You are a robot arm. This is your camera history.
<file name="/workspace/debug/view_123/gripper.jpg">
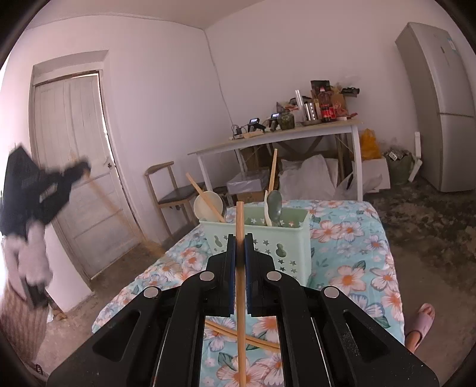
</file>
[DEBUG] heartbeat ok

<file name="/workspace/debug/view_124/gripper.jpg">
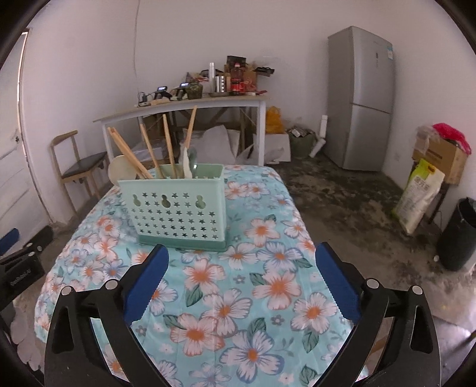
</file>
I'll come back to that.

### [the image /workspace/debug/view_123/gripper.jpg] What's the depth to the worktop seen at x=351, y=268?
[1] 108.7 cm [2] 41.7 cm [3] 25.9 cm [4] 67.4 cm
3

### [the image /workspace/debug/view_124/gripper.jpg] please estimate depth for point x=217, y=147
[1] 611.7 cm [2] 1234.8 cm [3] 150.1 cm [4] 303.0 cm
3

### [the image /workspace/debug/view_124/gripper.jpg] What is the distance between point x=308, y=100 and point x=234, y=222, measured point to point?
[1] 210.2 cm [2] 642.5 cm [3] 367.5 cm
1

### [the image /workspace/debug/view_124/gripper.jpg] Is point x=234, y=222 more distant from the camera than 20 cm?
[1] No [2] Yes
2

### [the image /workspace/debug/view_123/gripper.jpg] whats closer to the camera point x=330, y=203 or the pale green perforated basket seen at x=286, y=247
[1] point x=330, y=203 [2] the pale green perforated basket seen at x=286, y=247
2

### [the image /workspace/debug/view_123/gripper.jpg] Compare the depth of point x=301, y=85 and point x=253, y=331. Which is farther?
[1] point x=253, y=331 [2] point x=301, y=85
2

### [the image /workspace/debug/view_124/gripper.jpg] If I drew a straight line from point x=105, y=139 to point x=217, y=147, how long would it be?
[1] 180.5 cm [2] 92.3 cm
2

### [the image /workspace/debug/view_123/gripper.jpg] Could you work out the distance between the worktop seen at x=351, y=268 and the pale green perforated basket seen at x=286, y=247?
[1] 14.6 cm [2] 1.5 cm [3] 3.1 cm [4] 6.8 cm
1

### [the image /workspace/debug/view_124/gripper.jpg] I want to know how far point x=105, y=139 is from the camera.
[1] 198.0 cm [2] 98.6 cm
2

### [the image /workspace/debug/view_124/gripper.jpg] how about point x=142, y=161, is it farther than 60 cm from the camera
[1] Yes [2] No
1

